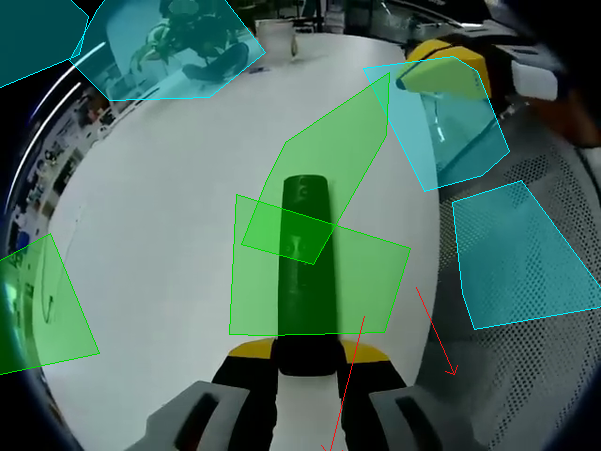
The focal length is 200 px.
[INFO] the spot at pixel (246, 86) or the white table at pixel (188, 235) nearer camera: The white table at pixel (188, 235)
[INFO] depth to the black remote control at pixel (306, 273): 122 mm
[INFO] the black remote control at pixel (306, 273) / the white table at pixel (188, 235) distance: 124 mm
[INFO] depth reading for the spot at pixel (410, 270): 147 mm
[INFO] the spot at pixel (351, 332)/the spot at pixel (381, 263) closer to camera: The spot at pixel (351, 332)
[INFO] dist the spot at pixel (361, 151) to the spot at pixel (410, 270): 137 mm
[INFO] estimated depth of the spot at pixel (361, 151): 201 mm
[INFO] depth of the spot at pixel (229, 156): 203 mm
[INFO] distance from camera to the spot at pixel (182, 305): 137 mm
